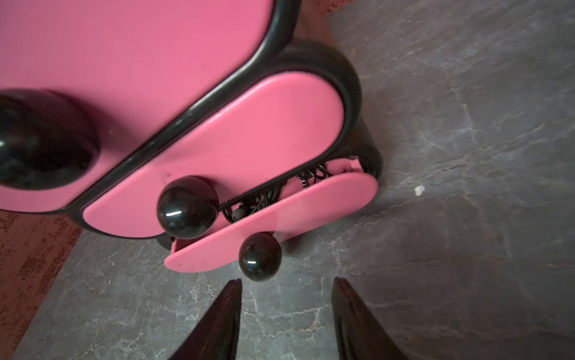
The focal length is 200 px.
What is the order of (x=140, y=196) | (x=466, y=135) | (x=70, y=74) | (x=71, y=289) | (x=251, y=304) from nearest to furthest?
1. (x=70, y=74)
2. (x=140, y=196)
3. (x=466, y=135)
4. (x=251, y=304)
5. (x=71, y=289)

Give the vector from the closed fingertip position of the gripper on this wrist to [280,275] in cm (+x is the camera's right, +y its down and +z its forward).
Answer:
(-0.2, 2.5, 7.0)

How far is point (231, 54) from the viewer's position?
0.064 m

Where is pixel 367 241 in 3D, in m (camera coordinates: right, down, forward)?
(0.059, 0.043, 0.142)

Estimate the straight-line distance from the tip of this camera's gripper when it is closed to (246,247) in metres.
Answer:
0.040

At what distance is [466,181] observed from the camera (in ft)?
0.417

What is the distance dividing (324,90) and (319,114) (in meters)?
0.010

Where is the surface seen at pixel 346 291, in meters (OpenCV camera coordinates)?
(0.026, 0.044, 0.084)

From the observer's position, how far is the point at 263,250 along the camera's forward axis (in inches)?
4.87

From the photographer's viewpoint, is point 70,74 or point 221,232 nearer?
point 70,74

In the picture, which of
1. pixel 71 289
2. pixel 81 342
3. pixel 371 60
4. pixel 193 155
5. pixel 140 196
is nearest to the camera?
pixel 193 155

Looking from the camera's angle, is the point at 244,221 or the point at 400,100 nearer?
the point at 244,221

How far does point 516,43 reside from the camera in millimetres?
147

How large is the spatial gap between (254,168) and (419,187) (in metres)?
0.116

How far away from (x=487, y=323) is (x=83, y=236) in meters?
0.654

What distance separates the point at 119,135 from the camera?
8.2 cm

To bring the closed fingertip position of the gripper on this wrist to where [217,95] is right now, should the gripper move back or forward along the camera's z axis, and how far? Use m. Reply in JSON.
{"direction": "back", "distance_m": 0.021}

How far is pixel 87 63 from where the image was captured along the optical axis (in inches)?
2.41

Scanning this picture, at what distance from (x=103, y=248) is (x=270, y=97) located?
46.2 cm

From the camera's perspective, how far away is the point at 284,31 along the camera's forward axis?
6.2 centimetres

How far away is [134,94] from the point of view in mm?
70

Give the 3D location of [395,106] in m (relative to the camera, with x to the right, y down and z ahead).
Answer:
(0.099, -0.057, 0.178)

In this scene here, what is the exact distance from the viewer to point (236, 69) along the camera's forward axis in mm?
69

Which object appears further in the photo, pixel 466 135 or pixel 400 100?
pixel 400 100

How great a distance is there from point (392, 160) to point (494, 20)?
5.41 inches

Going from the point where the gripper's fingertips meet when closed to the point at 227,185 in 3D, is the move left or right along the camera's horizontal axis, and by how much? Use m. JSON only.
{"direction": "left", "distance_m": 0.033}

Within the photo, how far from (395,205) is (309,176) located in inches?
2.78
